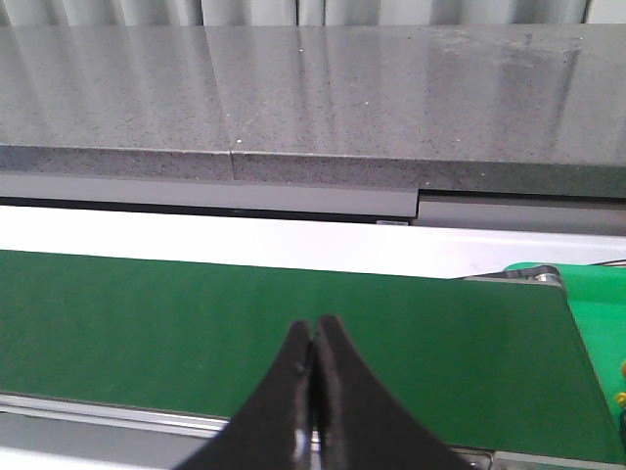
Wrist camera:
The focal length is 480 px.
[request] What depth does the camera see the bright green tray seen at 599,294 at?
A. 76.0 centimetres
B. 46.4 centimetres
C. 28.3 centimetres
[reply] B
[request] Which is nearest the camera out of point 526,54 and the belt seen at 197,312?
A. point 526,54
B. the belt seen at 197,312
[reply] B
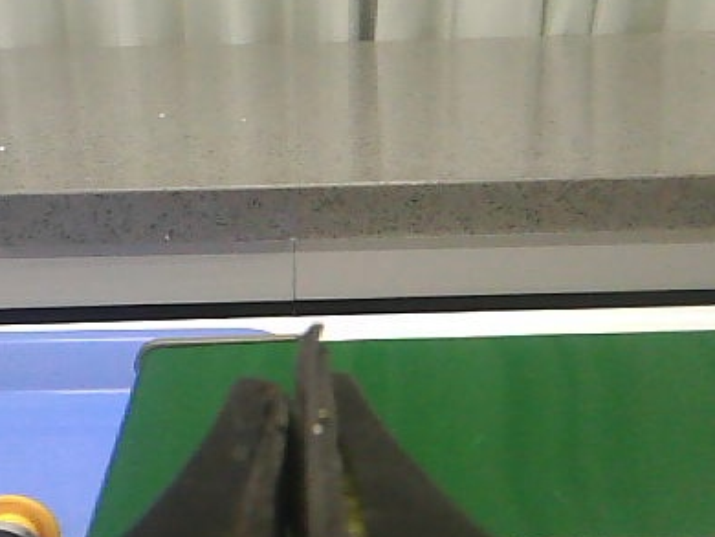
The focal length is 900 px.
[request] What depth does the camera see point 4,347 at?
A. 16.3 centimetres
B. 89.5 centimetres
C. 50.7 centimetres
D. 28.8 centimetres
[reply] C
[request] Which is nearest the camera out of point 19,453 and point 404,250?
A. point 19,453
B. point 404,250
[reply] A
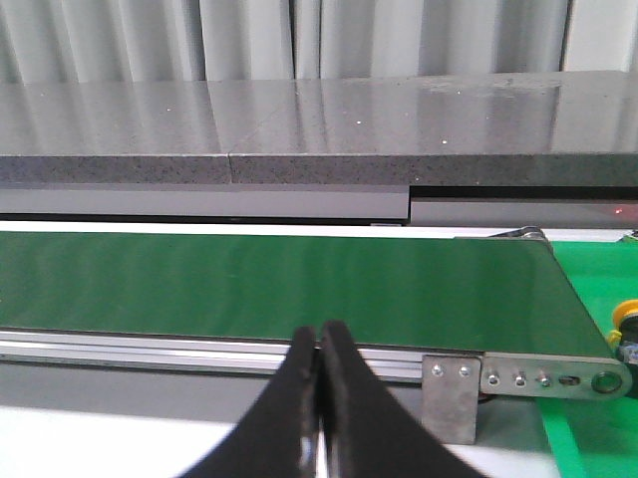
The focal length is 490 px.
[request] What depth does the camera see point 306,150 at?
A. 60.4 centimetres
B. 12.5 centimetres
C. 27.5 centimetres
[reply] A
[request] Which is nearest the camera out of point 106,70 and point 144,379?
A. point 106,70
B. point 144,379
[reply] B
